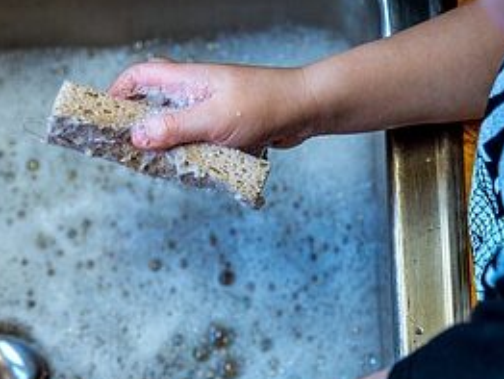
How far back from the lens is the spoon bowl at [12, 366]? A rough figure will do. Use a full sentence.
The distance from the camera to the spoon bowl at [12, 366] comes out to 36 in.
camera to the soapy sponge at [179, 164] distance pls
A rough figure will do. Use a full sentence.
The distance from the camera to the soapy sponge at [179, 164] is 33 in.
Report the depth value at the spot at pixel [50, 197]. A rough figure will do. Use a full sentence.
By my estimate, the spot at pixel [50, 197] is 38 in from the camera.
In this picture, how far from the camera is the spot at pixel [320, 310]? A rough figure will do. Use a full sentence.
The spot at pixel [320, 310] has a depth from the camera of 36 in.
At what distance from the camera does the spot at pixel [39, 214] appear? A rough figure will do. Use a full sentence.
The estimated depth of the spot at pixel [39, 214] from the camera is 38 in.
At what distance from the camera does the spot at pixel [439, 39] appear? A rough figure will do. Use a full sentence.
The spot at pixel [439, 39] has a depth from the camera of 33 in.
